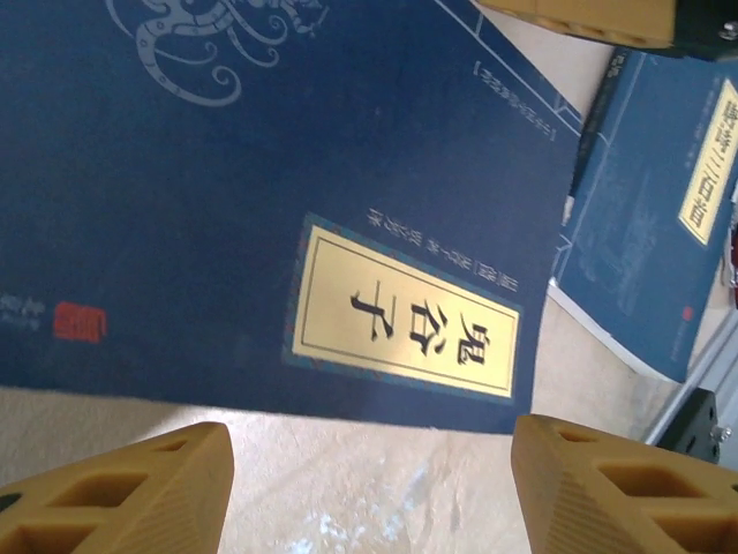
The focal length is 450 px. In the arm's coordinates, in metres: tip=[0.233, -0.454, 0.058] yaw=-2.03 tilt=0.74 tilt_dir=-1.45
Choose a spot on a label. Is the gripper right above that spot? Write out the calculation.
Label: at (404, 322)
Going straight down, the gripper lands at: (330, 416)
Error right in the picture ≈ 0.026 m
Error up in the picture ≈ 0.019 m
Picture right, in the arm's axes = (cos(yaw), sin(yaw)) = (cos(-2.03), sin(-2.03)) = (-0.443, -0.896)
Picture up, in the arm's axes = (-sin(yaw), cos(yaw)) = (0.896, -0.443)
Move = error right × picture right + error up × picture up = 0.026 × (-0.443, -0.896) + 0.019 × (0.896, -0.443) = (0.006, -0.032) m
New position = tip + move = (0.233, -0.454) + (0.006, -0.032) = (0.239, -0.486) m
Distance to move = √(0.006² + (-0.032)²) = 0.033 m
Lined up (within 0.02 m)? 0.033 ≥ 0.02, so no
